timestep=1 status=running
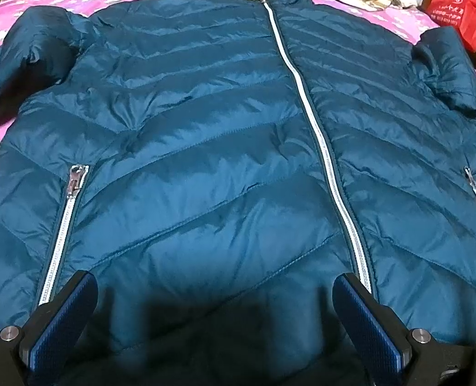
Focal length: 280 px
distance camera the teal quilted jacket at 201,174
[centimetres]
17.2 cm
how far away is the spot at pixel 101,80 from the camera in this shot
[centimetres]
23.4 cm
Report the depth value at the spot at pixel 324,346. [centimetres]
12.0 cm
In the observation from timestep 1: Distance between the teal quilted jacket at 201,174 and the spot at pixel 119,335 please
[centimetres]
10.4 cm
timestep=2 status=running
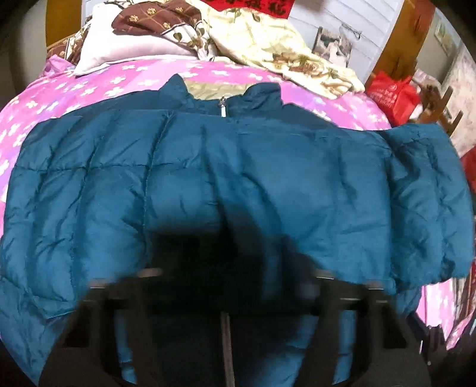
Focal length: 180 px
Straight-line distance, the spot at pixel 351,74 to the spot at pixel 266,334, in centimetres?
101.9 cm
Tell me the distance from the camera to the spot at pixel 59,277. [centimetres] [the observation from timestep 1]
13.2 cm
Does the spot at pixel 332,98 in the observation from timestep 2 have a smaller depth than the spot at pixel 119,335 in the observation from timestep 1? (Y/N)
N
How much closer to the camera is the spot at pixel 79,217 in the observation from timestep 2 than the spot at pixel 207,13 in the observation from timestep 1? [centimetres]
24.2 cm
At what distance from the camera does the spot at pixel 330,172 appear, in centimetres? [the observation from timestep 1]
19.5 cm
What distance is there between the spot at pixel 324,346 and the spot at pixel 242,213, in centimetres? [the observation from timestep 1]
8.5 cm
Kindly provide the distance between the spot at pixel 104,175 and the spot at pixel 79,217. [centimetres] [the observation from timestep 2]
4.0 cm
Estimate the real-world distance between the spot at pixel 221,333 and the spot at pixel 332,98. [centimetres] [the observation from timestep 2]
62.1 cm
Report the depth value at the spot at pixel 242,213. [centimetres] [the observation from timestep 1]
15.9 cm
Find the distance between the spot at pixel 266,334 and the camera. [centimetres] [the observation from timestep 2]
10.1 cm
